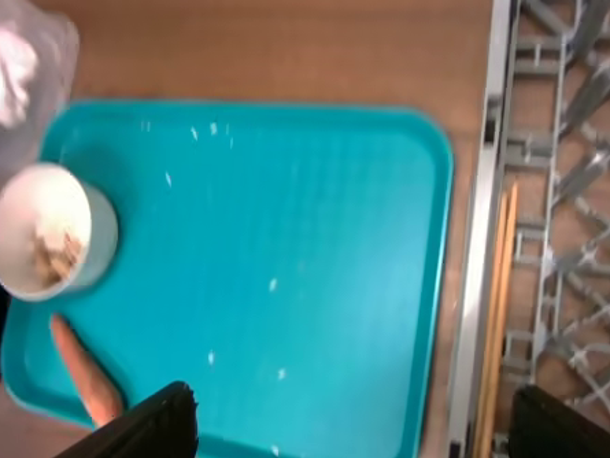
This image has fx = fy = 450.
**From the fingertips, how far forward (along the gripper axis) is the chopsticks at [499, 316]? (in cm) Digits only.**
18.3

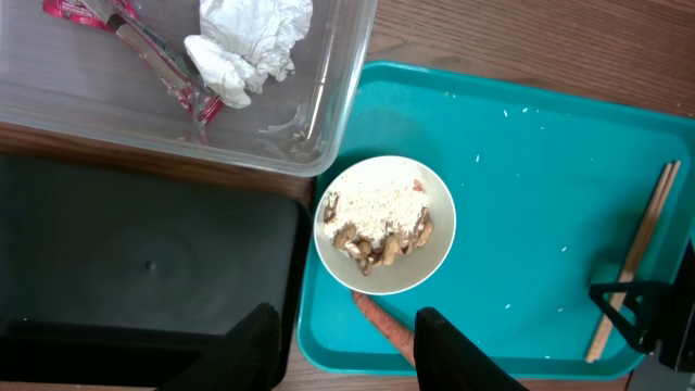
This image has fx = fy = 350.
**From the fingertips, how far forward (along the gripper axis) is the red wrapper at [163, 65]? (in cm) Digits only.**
16.6

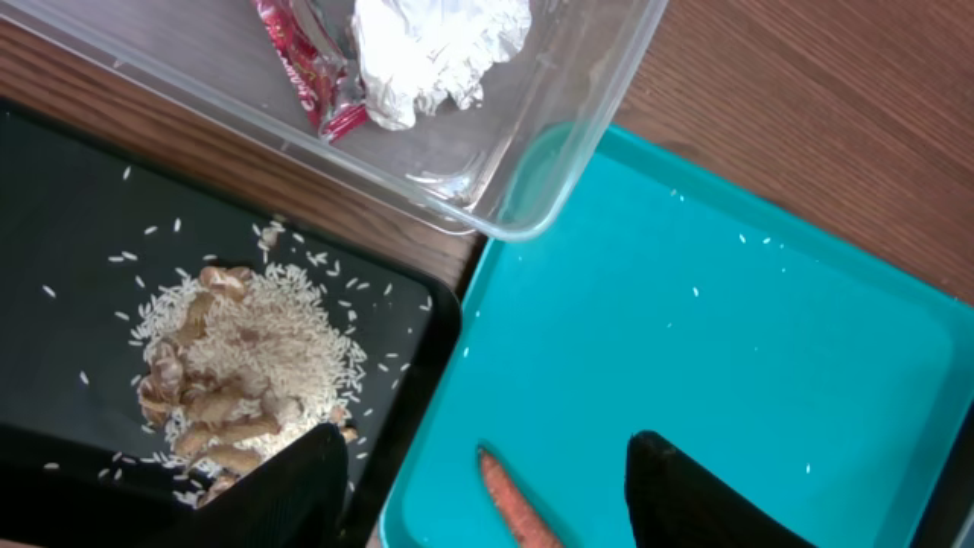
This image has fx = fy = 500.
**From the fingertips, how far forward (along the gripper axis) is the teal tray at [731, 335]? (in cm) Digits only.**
21.8

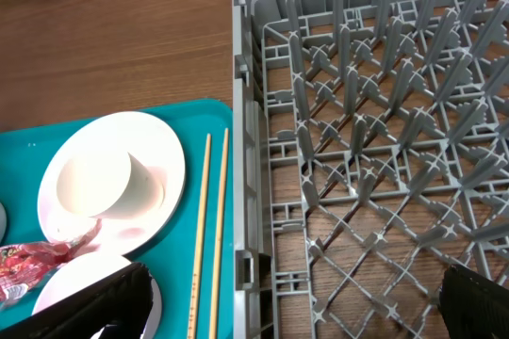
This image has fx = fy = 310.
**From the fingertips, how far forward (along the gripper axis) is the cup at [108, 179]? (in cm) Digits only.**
18.5

